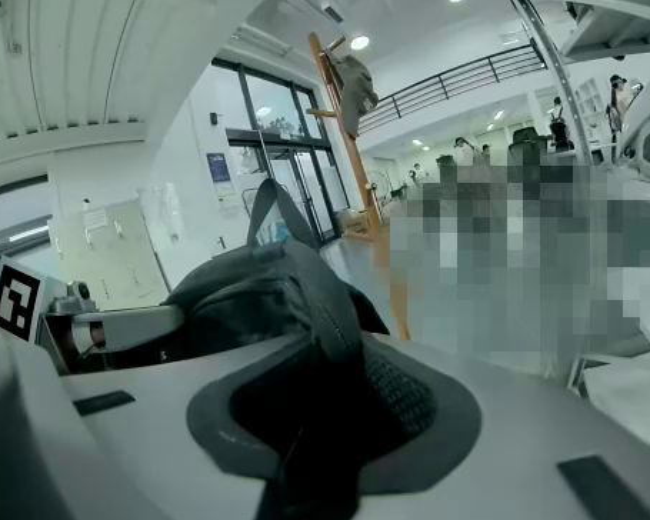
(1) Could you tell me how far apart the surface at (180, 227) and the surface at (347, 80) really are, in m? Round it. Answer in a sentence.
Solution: The direct distance between the surface at (180, 227) and the surface at (347, 80) works out to 2.3 m.
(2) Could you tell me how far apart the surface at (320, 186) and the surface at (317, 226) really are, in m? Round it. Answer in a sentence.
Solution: The direct distance between the surface at (320, 186) and the surface at (317, 226) works out to 1.1 m.
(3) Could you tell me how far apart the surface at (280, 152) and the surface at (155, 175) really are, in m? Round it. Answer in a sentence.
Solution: The direct distance between the surface at (280, 152) and the surface at (155, 175) works out to 2.7 m.
